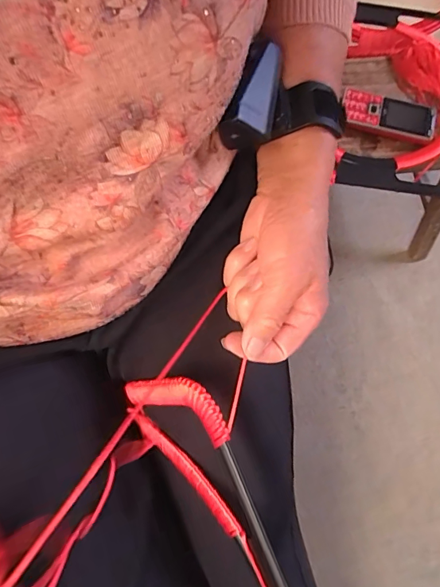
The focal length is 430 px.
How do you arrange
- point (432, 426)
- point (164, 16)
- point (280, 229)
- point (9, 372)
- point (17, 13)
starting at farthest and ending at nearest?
1. point (432, 426)
2. point (9, 372)
3. point (280, 229)
4. point (164, 16)
5. point (17, 13)

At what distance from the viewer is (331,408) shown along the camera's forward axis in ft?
2.544

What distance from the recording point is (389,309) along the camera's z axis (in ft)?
2.733

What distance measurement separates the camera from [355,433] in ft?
2.518

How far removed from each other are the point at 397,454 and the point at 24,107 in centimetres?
79.0

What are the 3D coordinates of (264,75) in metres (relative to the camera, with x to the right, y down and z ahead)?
(0.029, -0.141, 0.277)

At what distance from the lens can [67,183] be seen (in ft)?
0.740

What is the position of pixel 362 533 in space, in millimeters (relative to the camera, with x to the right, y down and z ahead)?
(244, 407, 710)

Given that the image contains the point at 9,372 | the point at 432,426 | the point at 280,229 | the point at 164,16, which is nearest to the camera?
the point at 164,16

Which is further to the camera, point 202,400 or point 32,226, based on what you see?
point 202,400

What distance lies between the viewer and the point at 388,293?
84.2 cm

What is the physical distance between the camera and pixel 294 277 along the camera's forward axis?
274 millimetres

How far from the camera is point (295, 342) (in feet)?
1.002

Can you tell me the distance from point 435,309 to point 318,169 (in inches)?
26.39

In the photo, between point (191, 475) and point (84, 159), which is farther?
point (191, 475)

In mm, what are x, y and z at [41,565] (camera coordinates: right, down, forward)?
(-116, 179, 288)

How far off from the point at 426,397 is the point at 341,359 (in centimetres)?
17.4

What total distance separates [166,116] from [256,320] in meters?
0.137

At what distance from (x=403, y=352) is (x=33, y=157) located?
2.509 ft

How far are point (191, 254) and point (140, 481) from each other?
189 millimetres

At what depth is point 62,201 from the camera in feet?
0.755

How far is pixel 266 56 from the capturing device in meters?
0.280

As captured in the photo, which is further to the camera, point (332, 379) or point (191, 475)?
point (332, 379)
